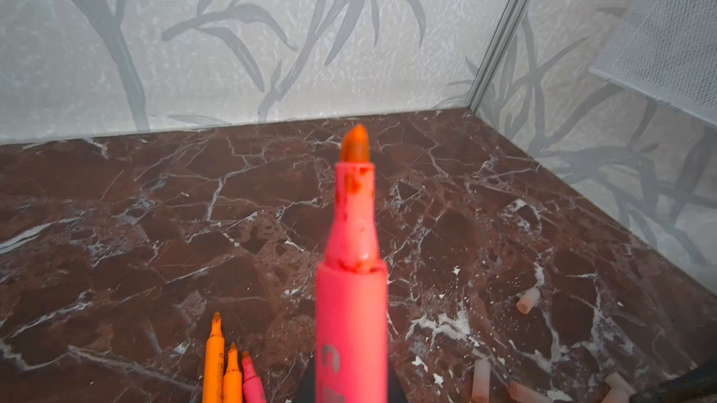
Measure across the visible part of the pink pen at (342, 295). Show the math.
Actual span ~ 1.5 cm
Edge pixels: (316, 295), (387, 295)
Span in pixels = 387 - 316 = 71 px
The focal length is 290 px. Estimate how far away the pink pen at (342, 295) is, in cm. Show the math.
Distance from the camera = focal length * actual span / span in pixels = 290 * 1.5 / 71 = 6.1 cm
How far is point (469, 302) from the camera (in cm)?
36.8
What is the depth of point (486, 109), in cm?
84.5
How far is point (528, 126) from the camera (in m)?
0.751
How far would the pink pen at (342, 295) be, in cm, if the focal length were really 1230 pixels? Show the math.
Distance from the camera = focal length * actual span / span in pixels = 1230 * 1.5 / 71 = 26.0 cm
